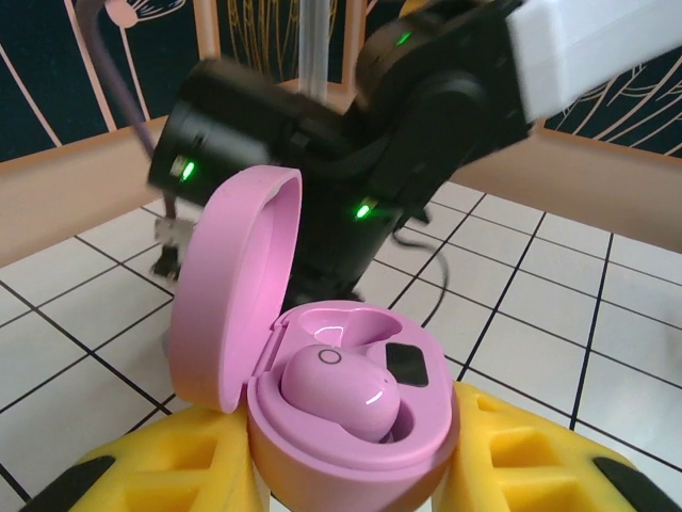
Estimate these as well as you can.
the surface at (88, 441) ↔ the surface at (122, 35) distance	47 centimetres
the surface at (275, 280) ↔ the pink charging case at (352, 437) distance	5 centimetres
the surface at (79, 421) ↔ the surface at (416, 57) distance	37 centimetres
the surface at (566, 275) ↔ the surface at (22, 170) distance	68 centimetres
farther-by the surface at (122, 35) vs the surface at (416, 57)	36 centimetres
